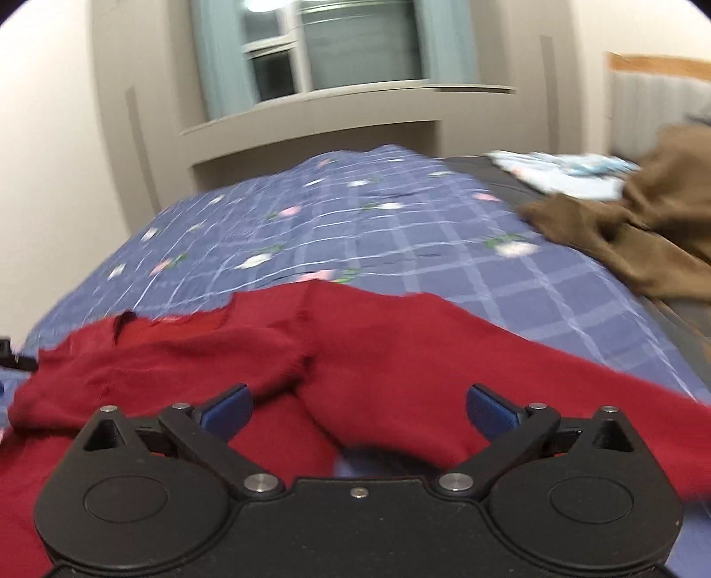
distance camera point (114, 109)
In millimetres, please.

1265 millimetres

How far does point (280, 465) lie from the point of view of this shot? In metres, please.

0.170 metres

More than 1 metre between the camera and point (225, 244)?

no

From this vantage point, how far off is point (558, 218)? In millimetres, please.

379 millimetres

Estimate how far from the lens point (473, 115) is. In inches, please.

59.6 inches

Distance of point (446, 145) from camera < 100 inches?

yes

